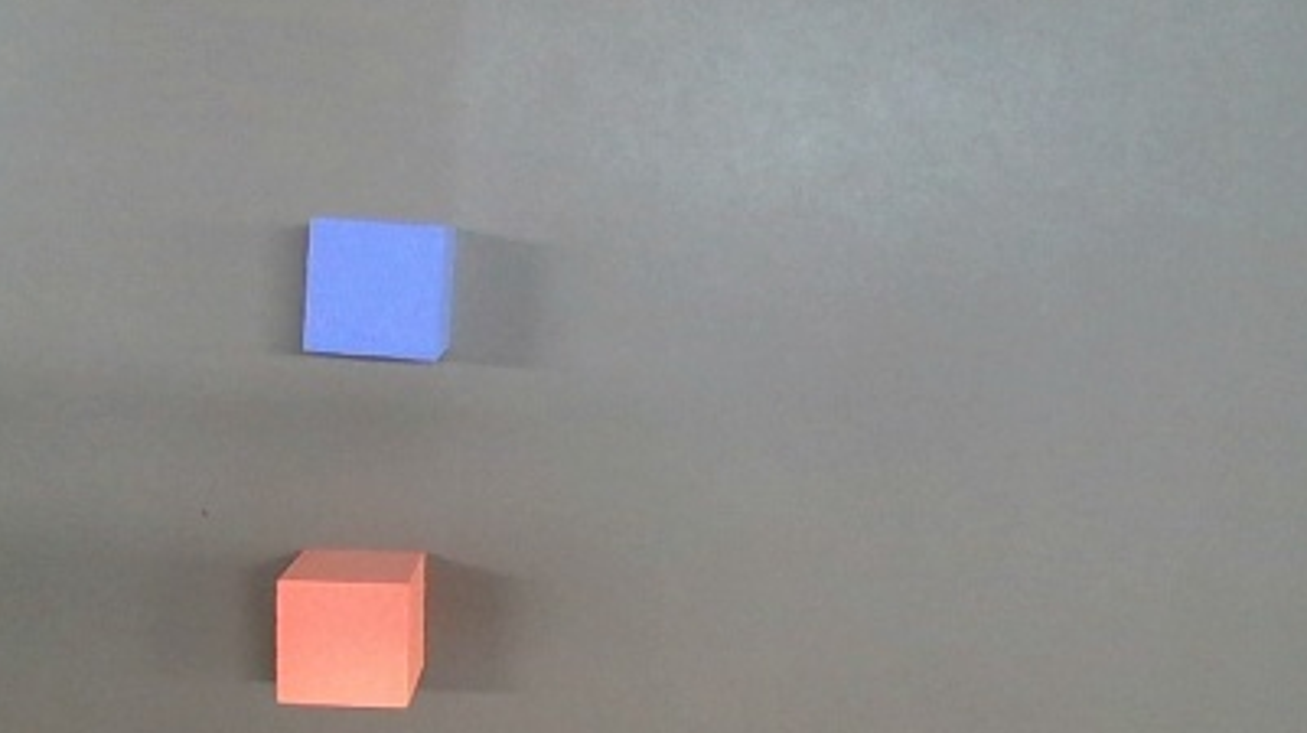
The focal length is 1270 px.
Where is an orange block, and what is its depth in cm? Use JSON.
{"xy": [347, 604], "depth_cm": 58.1}
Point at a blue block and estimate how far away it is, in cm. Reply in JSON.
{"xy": [376, 272], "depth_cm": 55.7}
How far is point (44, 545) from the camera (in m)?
0.642
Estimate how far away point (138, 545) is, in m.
0.642
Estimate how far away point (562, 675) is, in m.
0.648
